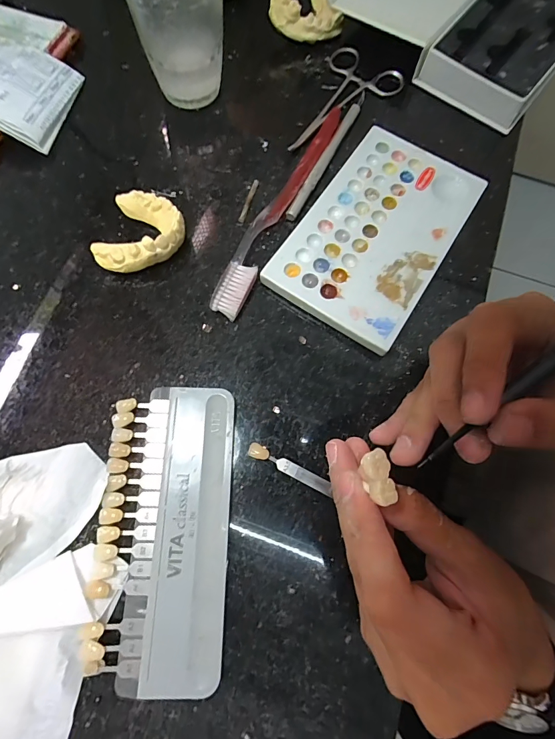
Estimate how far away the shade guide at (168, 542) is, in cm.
19.8
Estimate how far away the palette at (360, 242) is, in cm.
25.6
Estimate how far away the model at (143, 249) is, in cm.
24.6
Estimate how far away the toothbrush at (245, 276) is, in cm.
26.1
